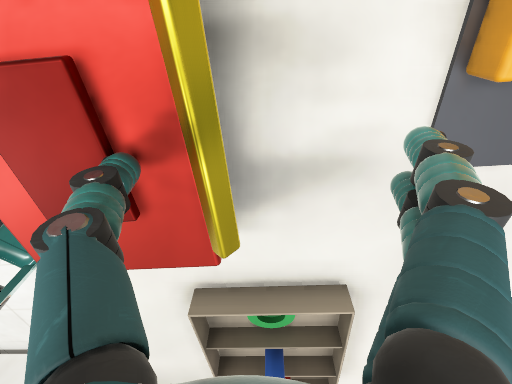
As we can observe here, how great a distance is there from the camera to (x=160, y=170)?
0.143 m

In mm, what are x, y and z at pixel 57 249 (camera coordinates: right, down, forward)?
(-54, 16, 70)

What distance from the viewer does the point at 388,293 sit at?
302mm

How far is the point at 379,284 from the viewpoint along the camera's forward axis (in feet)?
0.960

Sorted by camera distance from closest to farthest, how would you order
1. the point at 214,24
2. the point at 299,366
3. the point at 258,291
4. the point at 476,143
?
the point at 214,24 < the point at 476,143 < the point at 258,291 < the point at 299,366

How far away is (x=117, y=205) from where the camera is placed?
3.86 inches

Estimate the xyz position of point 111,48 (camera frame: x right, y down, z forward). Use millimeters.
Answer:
(-62, -62, 109)

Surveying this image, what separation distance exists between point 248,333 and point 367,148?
282mm

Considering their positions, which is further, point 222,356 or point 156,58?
point 222,356

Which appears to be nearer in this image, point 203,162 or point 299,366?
point 203,162

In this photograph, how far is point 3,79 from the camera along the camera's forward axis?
110 mm

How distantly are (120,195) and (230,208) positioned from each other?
5.8cm

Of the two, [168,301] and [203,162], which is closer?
[203,162]

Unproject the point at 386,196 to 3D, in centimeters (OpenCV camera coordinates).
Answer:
(11.5, 0.4, 22.4)

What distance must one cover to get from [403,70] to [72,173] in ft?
0.688

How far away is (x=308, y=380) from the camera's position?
0.436 m

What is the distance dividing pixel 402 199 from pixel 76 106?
0.506 ft

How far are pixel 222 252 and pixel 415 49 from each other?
175 millimetres

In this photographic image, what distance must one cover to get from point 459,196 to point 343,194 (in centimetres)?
15.8

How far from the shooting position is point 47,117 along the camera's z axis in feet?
0.390

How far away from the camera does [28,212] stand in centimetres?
16.2

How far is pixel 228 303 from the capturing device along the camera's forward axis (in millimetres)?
286

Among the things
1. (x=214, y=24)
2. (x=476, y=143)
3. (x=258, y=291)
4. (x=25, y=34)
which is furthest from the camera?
(x=258, y=291)
